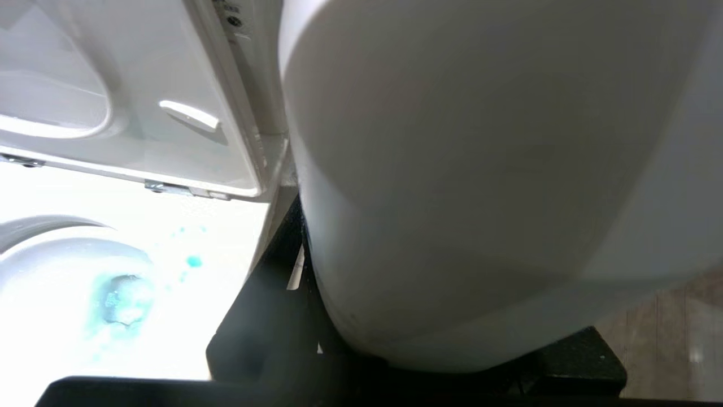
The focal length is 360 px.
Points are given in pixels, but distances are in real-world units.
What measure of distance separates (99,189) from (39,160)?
0.203ft

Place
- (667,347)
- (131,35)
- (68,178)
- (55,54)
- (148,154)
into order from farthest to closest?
(667,347) > (68,178) > (148,154) > (55,54) > (131,35)

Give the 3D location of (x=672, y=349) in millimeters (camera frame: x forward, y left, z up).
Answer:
(913, -791, -378)

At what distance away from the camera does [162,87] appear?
0.797 feet

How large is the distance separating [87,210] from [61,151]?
0.09m

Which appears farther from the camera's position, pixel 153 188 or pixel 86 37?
pixel 153 188

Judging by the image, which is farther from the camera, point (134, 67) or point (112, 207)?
point (112, 207)

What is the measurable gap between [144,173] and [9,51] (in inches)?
5.69

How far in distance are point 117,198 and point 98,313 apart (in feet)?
0.81

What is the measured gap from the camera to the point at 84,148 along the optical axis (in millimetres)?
346

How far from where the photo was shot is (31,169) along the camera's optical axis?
1.379ft

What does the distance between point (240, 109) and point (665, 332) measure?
3.831 ft

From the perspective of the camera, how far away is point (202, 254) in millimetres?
432

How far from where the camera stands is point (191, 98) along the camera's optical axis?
25.2cm

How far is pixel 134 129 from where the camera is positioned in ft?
0.97

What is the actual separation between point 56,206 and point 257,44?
357 millimetres

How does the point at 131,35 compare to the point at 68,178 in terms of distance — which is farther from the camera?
the point at 68,178

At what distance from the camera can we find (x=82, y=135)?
324 millimetres

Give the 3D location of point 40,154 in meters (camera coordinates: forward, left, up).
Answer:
(0.372, 0.337, 0.049)

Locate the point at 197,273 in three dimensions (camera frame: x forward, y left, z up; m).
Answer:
(0.427, 0.196, -0.085)

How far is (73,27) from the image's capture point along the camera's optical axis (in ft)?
0.66

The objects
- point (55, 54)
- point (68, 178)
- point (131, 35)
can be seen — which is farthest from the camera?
point (68, 178)

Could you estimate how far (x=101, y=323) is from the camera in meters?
0.56
